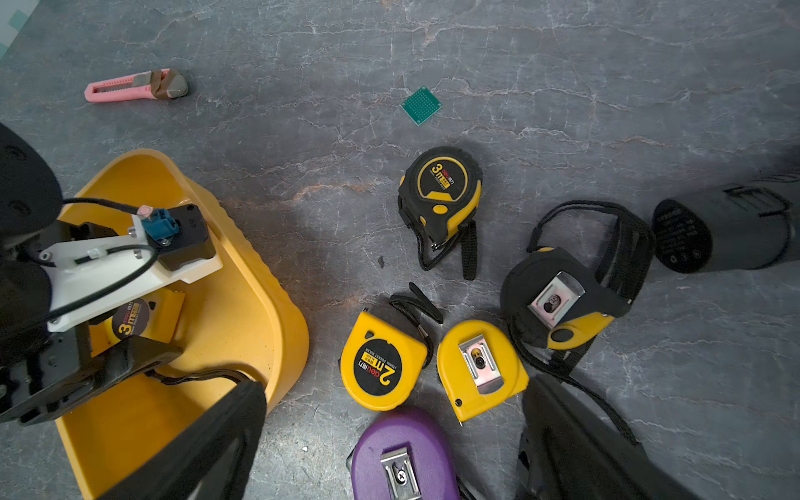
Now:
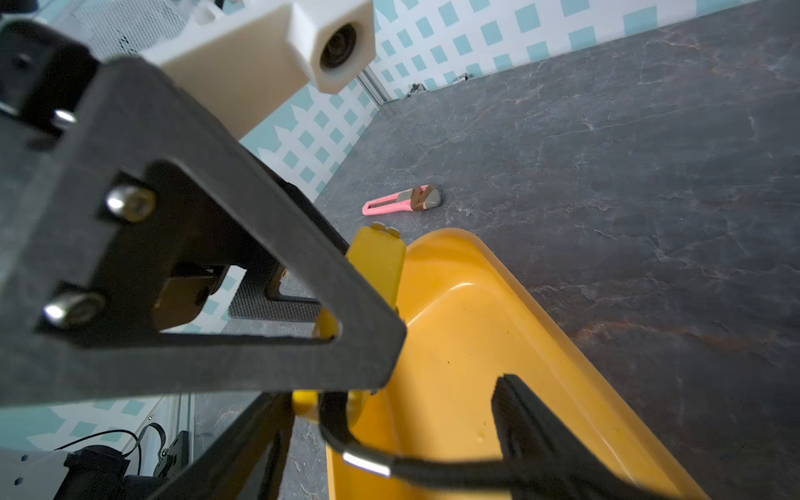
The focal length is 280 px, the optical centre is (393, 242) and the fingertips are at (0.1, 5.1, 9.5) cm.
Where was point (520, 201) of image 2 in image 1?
[261, 94]
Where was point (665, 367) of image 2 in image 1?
[333, 207]
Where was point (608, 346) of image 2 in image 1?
[308, 201]
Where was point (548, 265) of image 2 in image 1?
[279, 150]
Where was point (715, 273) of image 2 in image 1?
[360, 148]
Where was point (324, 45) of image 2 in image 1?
out of view
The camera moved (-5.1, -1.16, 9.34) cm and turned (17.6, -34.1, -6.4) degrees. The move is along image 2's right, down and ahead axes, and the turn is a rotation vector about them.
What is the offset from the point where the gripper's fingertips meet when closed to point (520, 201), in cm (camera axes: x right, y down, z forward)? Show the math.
Match in image 1: (261, 94)
Lens distortion: small
Without the rotation = (261, 94) rotated by (-17.6, 34.1, 6.4) degrees = (451, 196)
Shift in x = 451 − 520 = -69 px
Pixels from centre = 451 − 393 = 58 px
Depth = (focal length × move right − pixels from centre × move ahead) ÷ shift = (280 × (-5.1) − 58 × 9.34) ÷ (-69) = (-1428 − 541.72) ÷ (-69) = -1969.72 ÷ (-69) = 28.5 cm
Right of the camera ≈ 12.9 cm
Down from the camera ≈ -3.9 cm
Offset = (right, down, depth) − fingertips = (12.9, -3.9, 28.5) − (0.1, 5.1, 9.5) = (12.8, -9.0, 19.0) cm
Between the fingers? no
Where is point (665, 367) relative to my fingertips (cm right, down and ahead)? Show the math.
Match in image 1: (333, 207)
Lens distortion: small
Without the rotation = (333, 207) rotated by (-17.6, 34.1, 6.4) degrees = (507, 300)
Shift in x = 507 − 665 = -158 px
Pixels from centre = 507 − 393 = 114 px
Depth = (focal length × move right − pixels from centre × move ahead) ÷ shift = (280 × (-5.1) − 114 × 9.34) ÷ (-158) = (-1428 − 1064.76) ÷ (-158) = -2492.76 ÷ (-158) = 15.8 cm
Right of the camera ≈ 15.4 cm
Down from the camera ≈ 6.6 cm
Offset = (right, down, depth) − fingertips = (15.4, 6.6, 15.8) − (0.1, 5.1, 9.5) = (15.3, 1.5, 6.3) cm
Between the fingers? no
